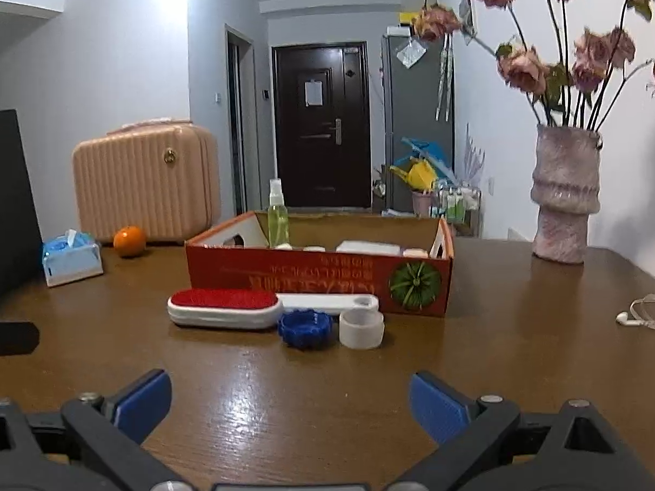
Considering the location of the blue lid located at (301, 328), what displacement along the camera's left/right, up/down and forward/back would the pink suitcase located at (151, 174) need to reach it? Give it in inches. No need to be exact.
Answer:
right by 11 / down by 10 / back by 13
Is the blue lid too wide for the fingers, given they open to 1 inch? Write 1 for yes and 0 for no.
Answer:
1
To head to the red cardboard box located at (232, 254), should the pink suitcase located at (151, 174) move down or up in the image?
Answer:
down
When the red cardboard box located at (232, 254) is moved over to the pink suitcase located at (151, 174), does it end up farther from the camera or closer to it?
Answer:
farther
